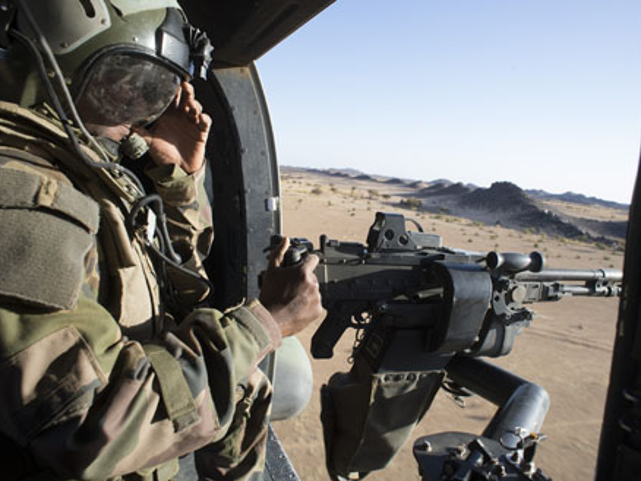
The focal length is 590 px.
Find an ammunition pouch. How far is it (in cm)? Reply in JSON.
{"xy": [372, 417], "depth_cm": 110.0}
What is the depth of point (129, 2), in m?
0.875
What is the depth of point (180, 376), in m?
0.719
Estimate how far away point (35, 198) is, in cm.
66.9
